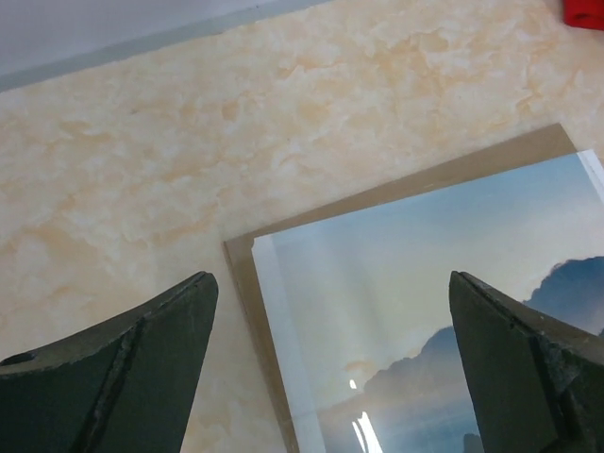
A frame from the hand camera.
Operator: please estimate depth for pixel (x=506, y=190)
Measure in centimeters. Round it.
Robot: 32 cm.
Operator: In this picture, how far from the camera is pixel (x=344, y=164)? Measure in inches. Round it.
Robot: 13 in.
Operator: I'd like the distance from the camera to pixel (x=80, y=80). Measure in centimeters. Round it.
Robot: 39 cm.
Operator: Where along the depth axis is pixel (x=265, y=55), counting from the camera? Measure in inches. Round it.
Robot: 15 in.
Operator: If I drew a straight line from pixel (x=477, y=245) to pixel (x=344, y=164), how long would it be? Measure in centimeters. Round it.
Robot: 13 cm.
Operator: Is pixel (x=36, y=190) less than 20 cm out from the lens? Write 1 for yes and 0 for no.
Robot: 0
